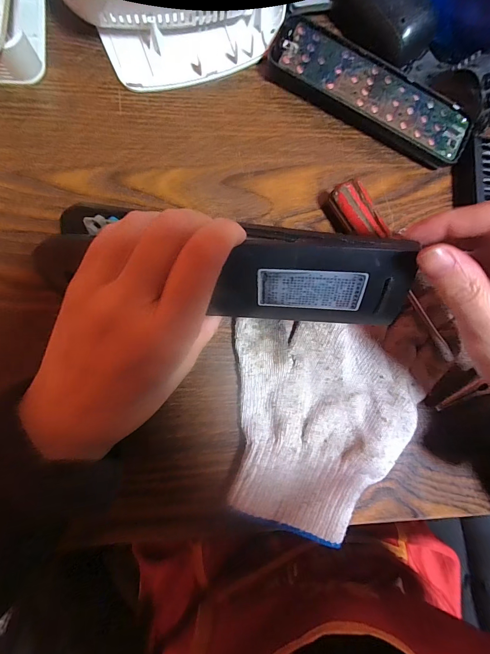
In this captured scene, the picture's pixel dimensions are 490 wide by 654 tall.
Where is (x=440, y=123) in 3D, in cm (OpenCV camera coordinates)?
(14.4, -15.0, 22.9)

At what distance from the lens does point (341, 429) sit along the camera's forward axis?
212 mm

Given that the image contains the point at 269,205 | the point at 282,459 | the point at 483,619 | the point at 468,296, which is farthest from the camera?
the point at 483,619

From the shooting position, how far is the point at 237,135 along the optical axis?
224 millimetres

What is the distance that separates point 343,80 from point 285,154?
64mm

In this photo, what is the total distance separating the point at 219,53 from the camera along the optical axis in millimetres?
224

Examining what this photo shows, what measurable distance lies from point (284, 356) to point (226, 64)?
0.695ft

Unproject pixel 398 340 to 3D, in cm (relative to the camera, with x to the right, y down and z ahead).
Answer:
(10.6, 1.0, 21.5)

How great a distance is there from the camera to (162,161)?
0.218 metres

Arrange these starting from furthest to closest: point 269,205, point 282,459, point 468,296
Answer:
point 269,205
point 282,459
point 468,296

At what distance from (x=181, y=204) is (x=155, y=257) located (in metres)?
0.115

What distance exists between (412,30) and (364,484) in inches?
12.26

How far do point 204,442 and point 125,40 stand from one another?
283 millimetres

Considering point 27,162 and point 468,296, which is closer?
point 468,296

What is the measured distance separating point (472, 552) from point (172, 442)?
18.25 inches

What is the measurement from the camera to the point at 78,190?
21.0 centimetres

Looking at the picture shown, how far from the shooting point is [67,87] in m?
0.213

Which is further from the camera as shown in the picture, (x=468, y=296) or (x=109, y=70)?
(x=109, y=70)

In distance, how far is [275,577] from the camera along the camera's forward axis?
31.8 cm

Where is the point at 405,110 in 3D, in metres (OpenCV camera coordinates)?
(0.117, -0.157, 0.226)

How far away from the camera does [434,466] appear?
0.744 ft

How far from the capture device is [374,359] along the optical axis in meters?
0.214

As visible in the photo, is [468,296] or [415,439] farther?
[415,439]
